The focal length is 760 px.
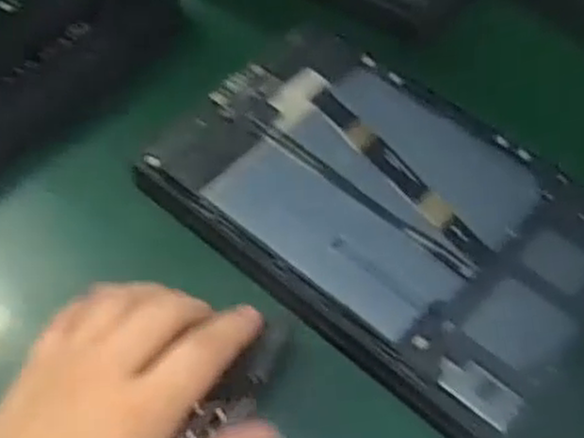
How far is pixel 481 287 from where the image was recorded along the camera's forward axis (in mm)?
371

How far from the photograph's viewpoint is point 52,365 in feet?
1.047

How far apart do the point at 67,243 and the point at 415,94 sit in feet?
0.713

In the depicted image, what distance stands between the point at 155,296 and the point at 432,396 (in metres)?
0.136

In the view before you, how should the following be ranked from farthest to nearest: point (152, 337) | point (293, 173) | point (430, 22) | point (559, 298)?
point (430, 22) → point (293, 173) → point (559, 298) → point (152, 337)

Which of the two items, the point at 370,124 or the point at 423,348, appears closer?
the point at 423,348

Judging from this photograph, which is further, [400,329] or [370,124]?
[370,124]

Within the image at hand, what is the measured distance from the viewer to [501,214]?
1.285 ft

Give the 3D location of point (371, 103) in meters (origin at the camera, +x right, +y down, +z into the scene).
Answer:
(0.046, -0.067, 0.437)

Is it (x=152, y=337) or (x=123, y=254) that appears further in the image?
(x=123, y=254)

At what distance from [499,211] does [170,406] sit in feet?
0.647

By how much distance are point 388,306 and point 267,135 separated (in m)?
0.123

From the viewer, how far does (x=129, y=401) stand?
29.6cm

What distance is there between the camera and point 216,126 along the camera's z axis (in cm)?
42.9

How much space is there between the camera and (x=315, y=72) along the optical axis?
1.472ft

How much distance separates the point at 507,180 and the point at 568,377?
4.38 inches

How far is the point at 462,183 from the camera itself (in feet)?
1.324

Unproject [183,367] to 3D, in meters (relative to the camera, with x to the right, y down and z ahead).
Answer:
(-0.045, 0.062, 0.316)

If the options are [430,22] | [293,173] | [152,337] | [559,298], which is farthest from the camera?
[430,22]

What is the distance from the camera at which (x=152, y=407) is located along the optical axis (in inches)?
11.75

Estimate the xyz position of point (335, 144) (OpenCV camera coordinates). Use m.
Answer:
(0.024, -0.041, 0.421)

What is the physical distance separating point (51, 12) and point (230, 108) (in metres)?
0.152

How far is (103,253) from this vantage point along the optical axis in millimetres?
435
